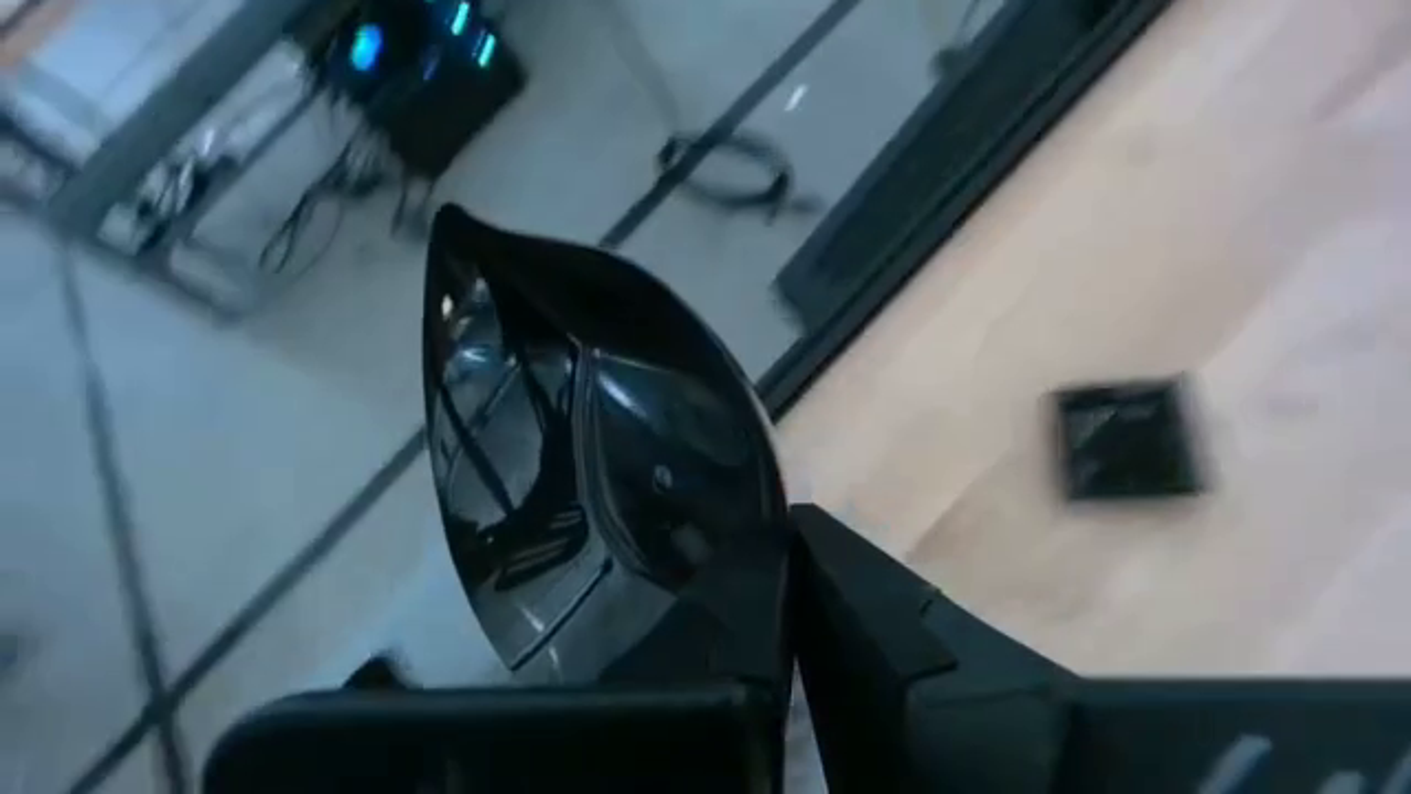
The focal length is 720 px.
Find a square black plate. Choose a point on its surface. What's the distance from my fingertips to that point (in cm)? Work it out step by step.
Where the fingertips would meet: at (777, 529), depth ~ 11.0 cm
Square black plate: at (1125, 431), depth ~ 35.8 cm
Forward = object depth - fingertip depth = 35.8 - 11.0 = 24.8 cm
Right of the fingertips ~ 19.9 cm
Down from the fingertips ~ -0.5 cm
Distance = sqrt(forward**2 + right**2 + down**2) = sqrt(24.8**2 + 19.9**2 + (-0.5)**2) = 31.8 cm
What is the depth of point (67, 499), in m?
2.286
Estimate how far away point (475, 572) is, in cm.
13.8
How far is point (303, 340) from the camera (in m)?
2.160
